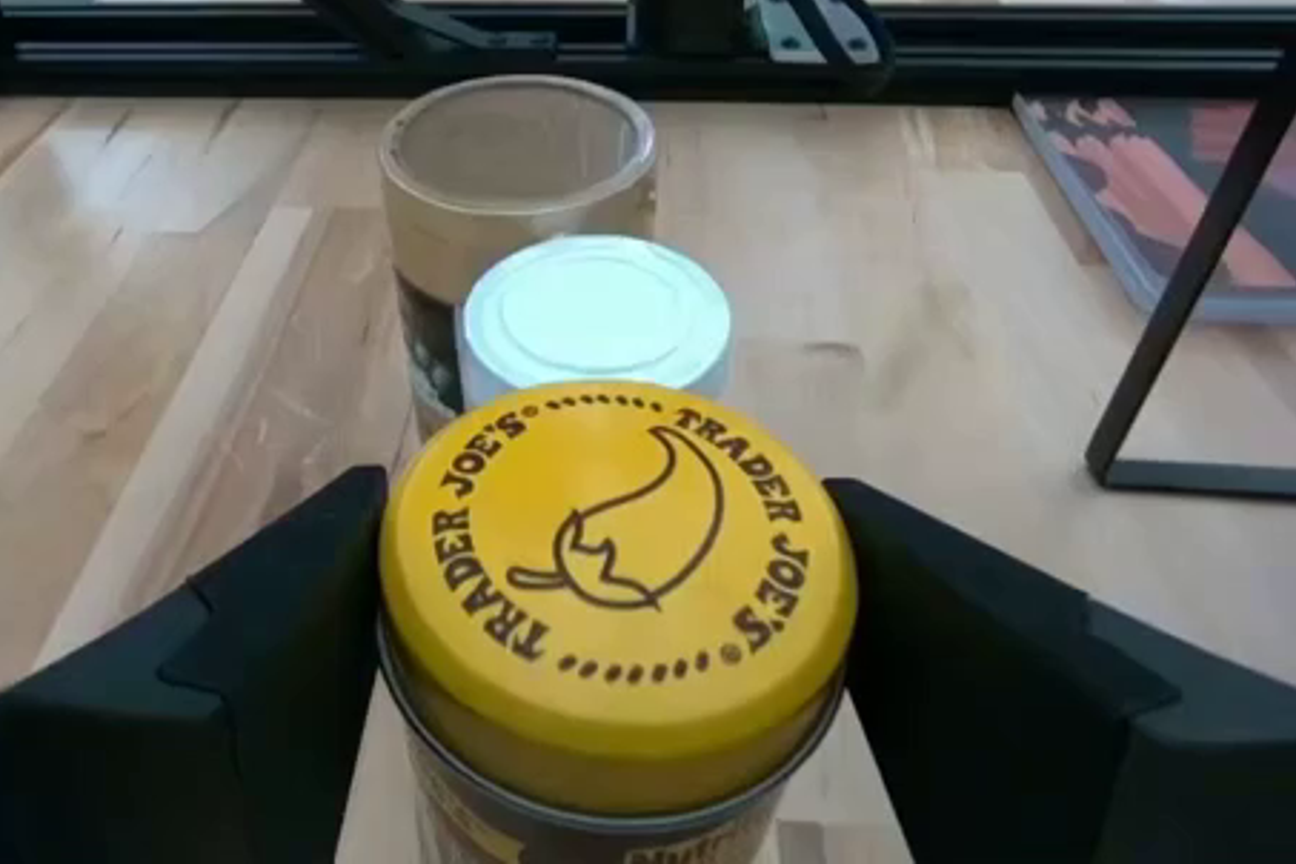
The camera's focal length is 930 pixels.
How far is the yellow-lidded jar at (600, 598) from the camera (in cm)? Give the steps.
Actual size ≈ 4.4 cm
Edges: (382, 555), (845, 648)
Size in the image = √((845 − 382)² + (648 − 555)²) = 472 px
Depth = focal length × actual size / size in the image = 930 × 4.4 / 472 = 8.7 cm
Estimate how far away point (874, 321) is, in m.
0.316
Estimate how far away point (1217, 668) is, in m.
0.064
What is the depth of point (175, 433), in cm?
28.7
